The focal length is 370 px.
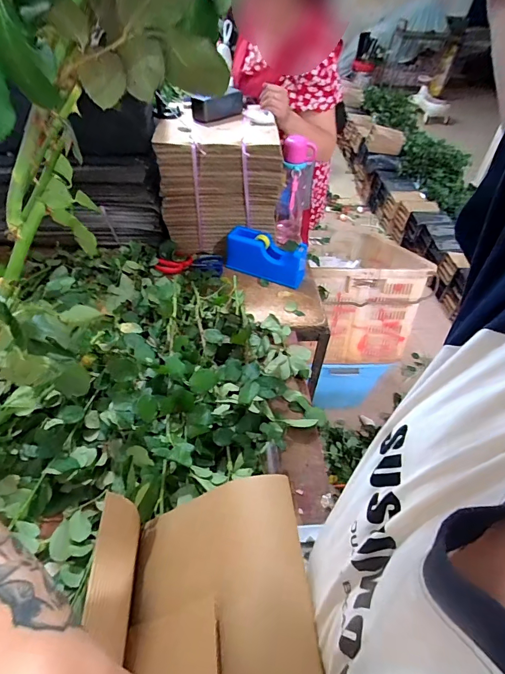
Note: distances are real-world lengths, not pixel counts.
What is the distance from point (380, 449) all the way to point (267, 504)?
0.14m

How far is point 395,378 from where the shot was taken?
1903mm

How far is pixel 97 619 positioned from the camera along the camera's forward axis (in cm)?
30.7

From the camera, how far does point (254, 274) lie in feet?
3.25

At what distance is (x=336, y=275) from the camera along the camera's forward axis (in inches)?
46.23

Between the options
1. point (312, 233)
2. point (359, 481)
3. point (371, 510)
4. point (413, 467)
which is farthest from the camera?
point (312, 233)

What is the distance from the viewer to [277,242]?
43.96 inches

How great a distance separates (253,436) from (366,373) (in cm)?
104.4

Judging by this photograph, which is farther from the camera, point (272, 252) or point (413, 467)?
point (272, 252)

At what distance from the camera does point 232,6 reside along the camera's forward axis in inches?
43.09

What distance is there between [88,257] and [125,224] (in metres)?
0.14

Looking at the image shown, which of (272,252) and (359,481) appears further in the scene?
(272,252)

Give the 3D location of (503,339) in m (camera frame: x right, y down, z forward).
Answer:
(0.159, 0.001, 0.238)

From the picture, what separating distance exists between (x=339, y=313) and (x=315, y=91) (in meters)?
0.69

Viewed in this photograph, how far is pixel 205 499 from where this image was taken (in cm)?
40.2

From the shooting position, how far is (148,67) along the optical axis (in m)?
0.22

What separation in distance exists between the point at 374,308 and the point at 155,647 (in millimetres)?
1126

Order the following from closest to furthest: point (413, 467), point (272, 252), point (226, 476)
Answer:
point (413, 467)
point (226, 476)
point (272, 252)

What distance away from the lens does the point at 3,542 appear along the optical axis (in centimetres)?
24.8

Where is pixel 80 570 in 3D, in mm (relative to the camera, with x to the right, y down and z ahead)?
(-220, 299, 479)

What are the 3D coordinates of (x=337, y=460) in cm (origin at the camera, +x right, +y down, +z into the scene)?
(34.8, 51.0, 154.2)

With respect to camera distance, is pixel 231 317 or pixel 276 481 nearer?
pixel 276 481

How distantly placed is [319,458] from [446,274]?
2.13 meters
